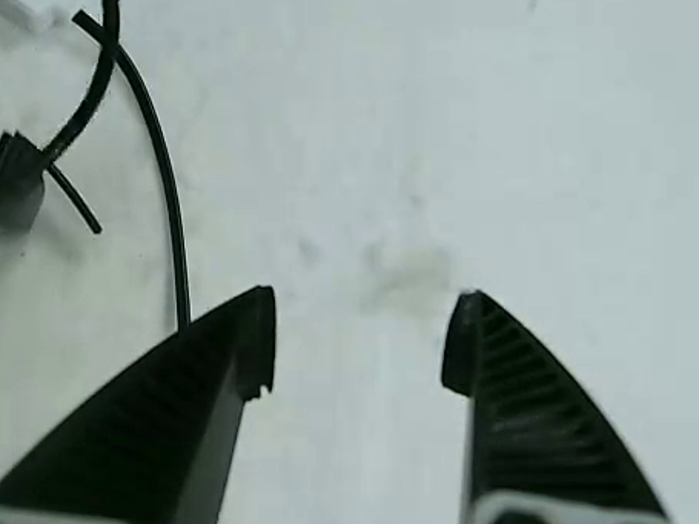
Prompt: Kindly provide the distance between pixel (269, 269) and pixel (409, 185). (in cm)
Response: 6.9 cm

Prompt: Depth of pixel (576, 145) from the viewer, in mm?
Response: 315 mm

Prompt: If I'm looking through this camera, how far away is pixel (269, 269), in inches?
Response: 10.4 in

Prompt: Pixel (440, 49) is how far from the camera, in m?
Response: 0.305 m

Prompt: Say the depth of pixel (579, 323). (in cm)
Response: 29.8 cm

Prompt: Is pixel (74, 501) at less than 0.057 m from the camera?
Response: no

